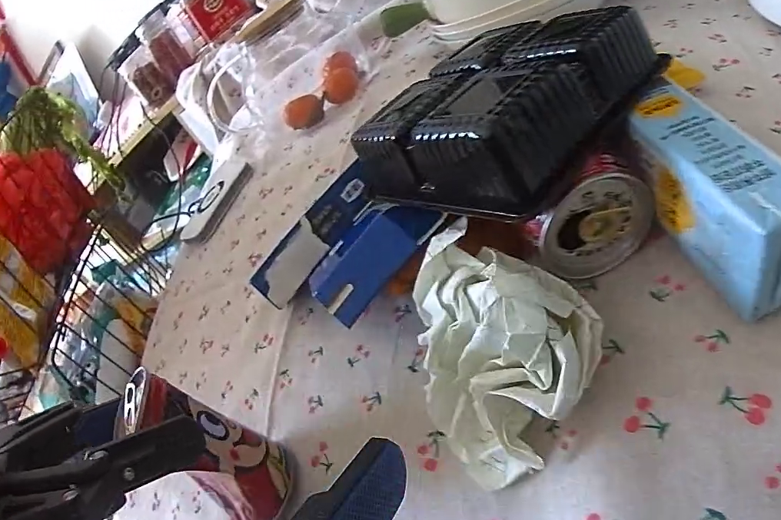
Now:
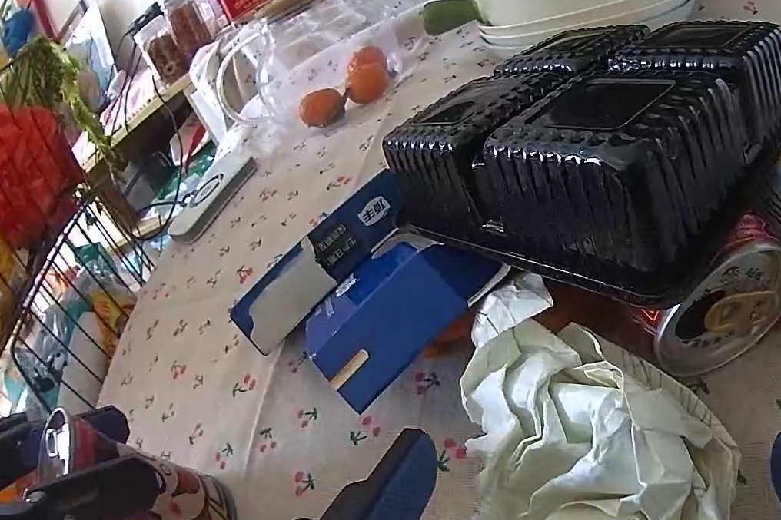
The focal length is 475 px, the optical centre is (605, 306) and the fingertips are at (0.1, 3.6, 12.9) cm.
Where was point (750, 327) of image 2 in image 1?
[621, 237]
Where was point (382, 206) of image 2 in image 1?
[358, 186]
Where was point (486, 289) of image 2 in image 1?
[430, 233]
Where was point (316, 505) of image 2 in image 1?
[324, 417]
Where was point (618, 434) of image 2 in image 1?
[494, 304]
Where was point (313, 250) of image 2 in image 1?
[309, 224]
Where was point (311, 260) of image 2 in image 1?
[309, 232]
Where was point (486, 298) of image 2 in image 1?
[430, 239]
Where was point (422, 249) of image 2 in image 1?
[385, 210]
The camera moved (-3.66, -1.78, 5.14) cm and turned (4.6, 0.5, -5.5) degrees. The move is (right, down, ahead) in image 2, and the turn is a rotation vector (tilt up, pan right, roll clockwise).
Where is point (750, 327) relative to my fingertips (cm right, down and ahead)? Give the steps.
Same point in image 1: (621, 237)
Lens distortion: small
Corrected for the turn = (621, 237) rotated by (-4.6, -0.5, 5.5) degrees = (621, 277)
Parallax in x = 621 − 750 = -129 px
Pixels from centre = 621 − 605 = 16 px
Depth = (focal length × move right − pixels from centre × move ahead) ÷ parallax = (475 × (-3.66) − 16 × 5.14) ÷ (-129) = (-1738.5 − 82.24) ÷ (-129) = -1820.74 ÷ (-129) = 14.1 cm
Right of the camera ≈ 4.5 cm
Down from the camera ≈ 0.7 cm
Offset = (right, down, depth) − fingertips = (4.5, 0.7, 14.1) − (0.1, 3.6, 12.9) = (4.4, -2.9, 1.2) cm
Would the fingertips close on that exact spot? no
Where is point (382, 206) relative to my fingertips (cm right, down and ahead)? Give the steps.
Same point in image 1: (358, 186)
Lens distortion: too large to triangulate
Depth by eye ≈ 17.2 cm
Right of the camera ≈ -8.9 cm
Down from the camera ≈ -4.0 cm
Offset = (right, down, depth) − fingertips = (-8.9, -4.0, 17.2) − (0.1, 3.6, 12.9) = (-9.0, -7.6, 4.3) cm
Would the fingertips close on that exact spot? no
